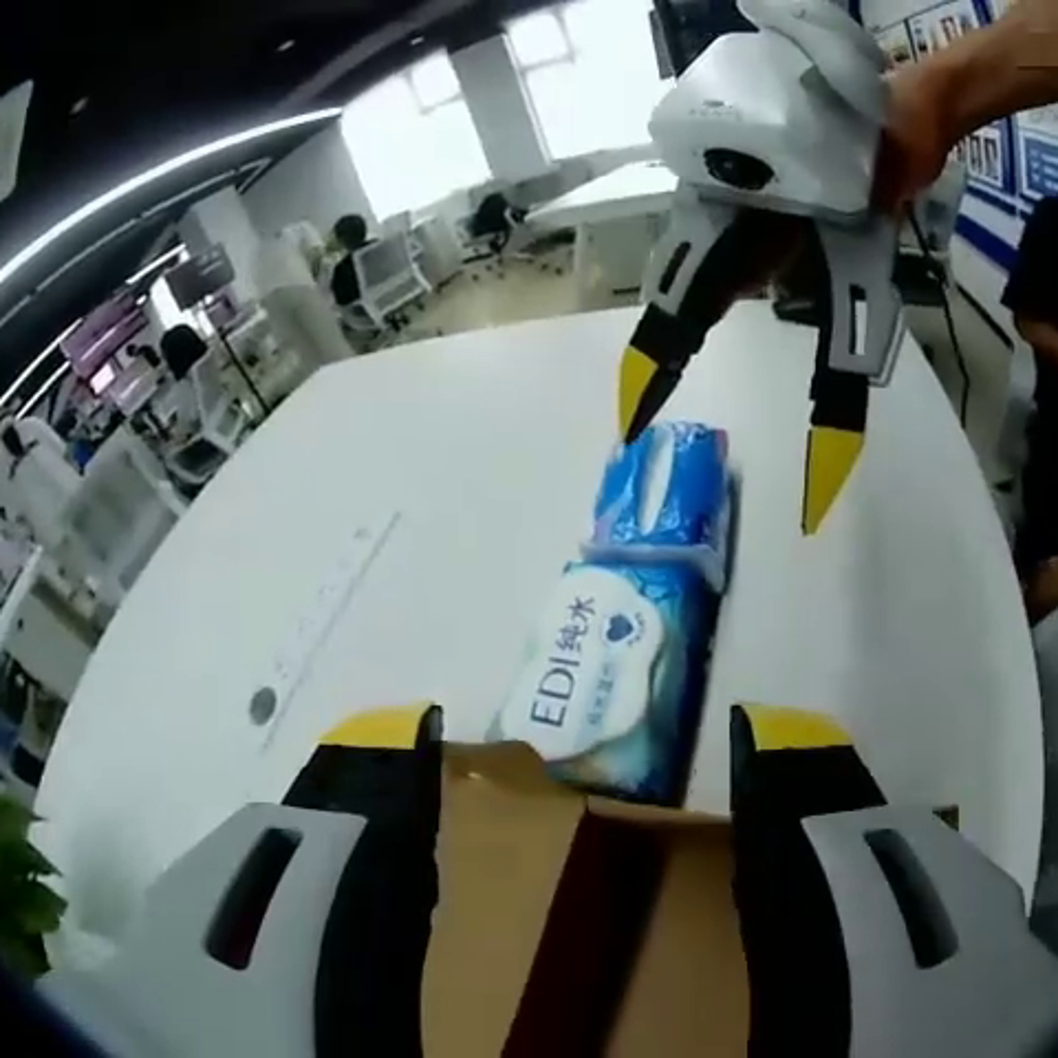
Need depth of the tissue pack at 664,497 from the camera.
approximately 30.0 centimeters

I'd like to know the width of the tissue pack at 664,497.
approximately 9.3 centimeters

